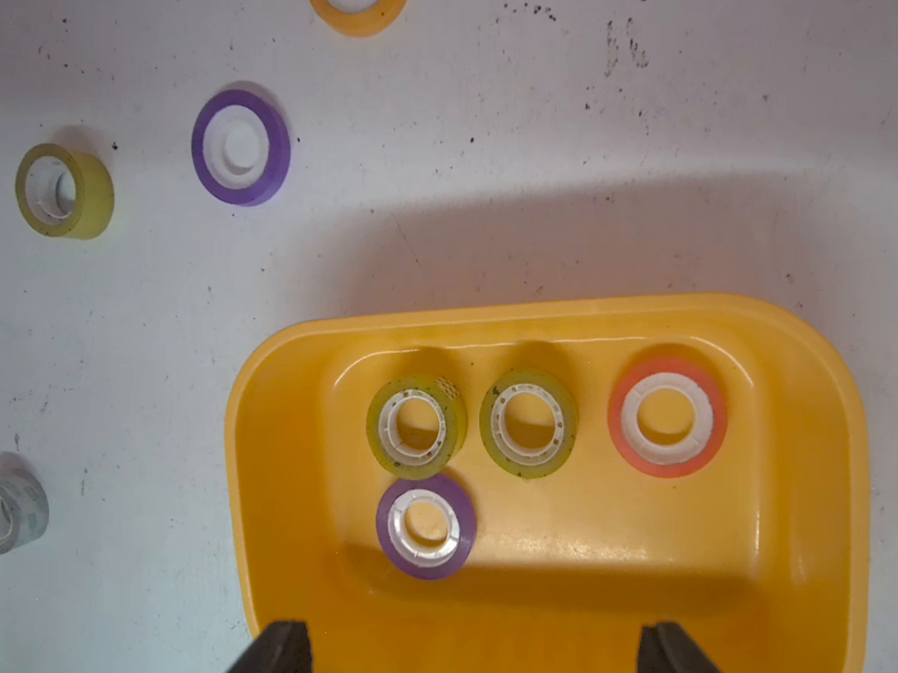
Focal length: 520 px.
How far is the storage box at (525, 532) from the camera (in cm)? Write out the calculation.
Physical span ≈ 25.0 cm
Edge pixels: (236, 548), (868, 515)
Apparent span = sqrt((868 - 236)^2 + (548 - 515)^2) = 633 px
Distance from the camera = focal length * physical span / apparent span = 520 * 25.0 / 633 = 20.5 cm
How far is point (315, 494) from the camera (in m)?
0.28
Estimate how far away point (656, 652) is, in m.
0.08
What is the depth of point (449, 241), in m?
0.26
